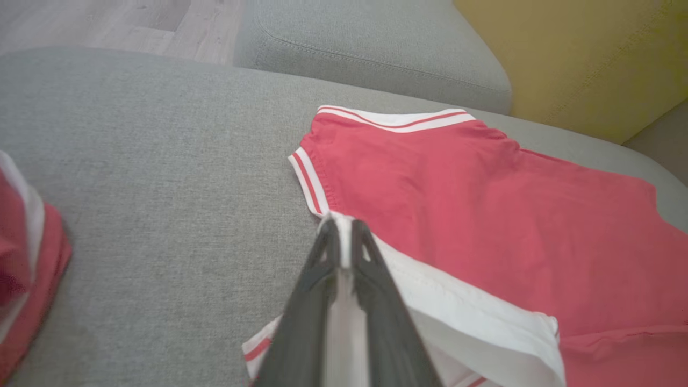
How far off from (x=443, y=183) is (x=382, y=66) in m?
0.31

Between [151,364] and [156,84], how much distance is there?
0.22 meters

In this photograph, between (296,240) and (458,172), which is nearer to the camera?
(296,240)

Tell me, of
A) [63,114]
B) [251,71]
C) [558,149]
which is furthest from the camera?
[558,149]

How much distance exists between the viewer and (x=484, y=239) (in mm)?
198

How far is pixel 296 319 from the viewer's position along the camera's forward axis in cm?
6.3

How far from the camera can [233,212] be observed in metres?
0.17

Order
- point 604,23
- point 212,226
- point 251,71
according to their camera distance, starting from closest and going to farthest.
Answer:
point 212,226 → point 251,71 → point 604,23

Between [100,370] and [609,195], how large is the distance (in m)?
0.45

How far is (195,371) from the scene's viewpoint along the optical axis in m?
0.12

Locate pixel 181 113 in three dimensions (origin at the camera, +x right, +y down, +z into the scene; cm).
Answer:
(-13.0, -7.3, 20.6)

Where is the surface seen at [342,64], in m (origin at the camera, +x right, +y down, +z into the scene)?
(-0.003, -0.229, 0.423)

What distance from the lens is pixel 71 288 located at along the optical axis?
0.12 metres

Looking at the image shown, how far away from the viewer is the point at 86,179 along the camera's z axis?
0.15 meters

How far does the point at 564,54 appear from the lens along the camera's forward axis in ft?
1.62

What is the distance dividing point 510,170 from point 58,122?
0.38 meters

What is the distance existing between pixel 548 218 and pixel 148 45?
3.666ft

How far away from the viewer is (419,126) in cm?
24.8

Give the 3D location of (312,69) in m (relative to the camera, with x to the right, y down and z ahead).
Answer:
(-0.050, -0.217, 0.417)

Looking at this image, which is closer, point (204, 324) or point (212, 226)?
point (204, 324)

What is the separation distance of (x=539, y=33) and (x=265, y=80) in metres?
0.62

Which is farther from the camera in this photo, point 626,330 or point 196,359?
point 626,330

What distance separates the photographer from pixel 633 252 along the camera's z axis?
0.24 metres
